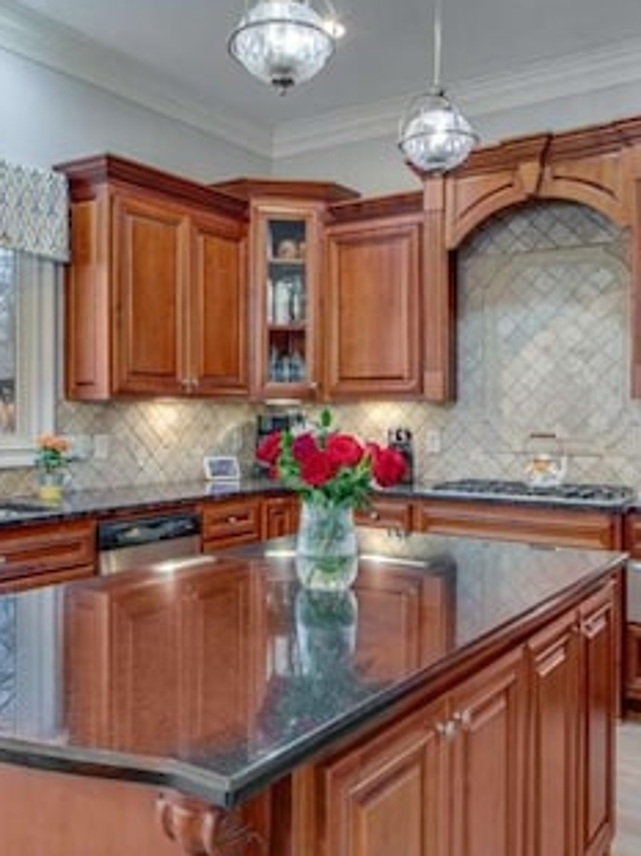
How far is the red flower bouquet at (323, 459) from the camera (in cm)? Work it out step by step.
Opposite edges: (256, 452), (410, 472)
True size ≈ 35.2 cm
Apparent size = √((410 − 256)² + (472 − 452)²) = 155 px
Focal length ≈ 850 px
Depth = focal length × true size / apparent size = 850 × 35.2 / 155 = 193.0 cm
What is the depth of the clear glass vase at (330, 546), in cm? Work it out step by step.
Opposite edges: (326, 501), (326, 592)
True size ≈ 21.8 cm
Apparent size = 592 − 501 = 91 px
Depth = focal length × true size / apparent size = 850 × 21.8 / 91 = 203.6 cm
